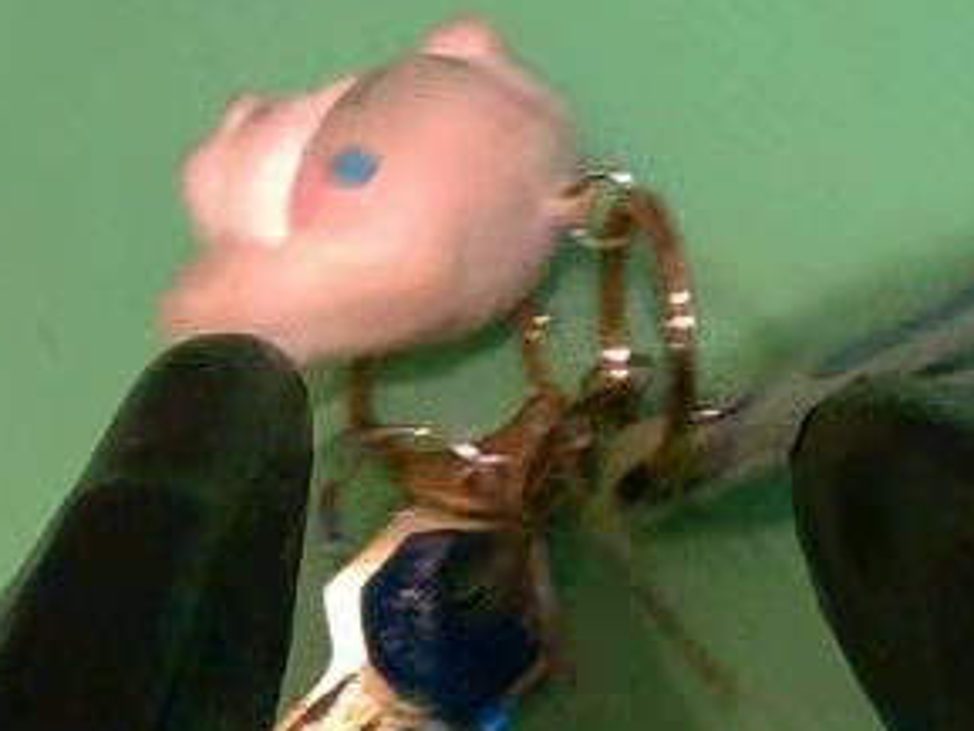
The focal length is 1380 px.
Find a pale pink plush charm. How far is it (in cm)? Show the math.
Position in the image: (389, 207)
Edge pixels: (178, 277), (575, 137)
Span in pixels = sqrt((575 - 178)^2 + (277 - 137)^2) = 421 px
Real span ≈ 3.8 cm
Distance from the camera = focal length * real span / span in pixels = 1380 * 3.8 / 421 = 12.5 cm
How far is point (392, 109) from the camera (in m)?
0.12
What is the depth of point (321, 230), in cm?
11.7
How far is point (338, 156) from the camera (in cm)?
11.7
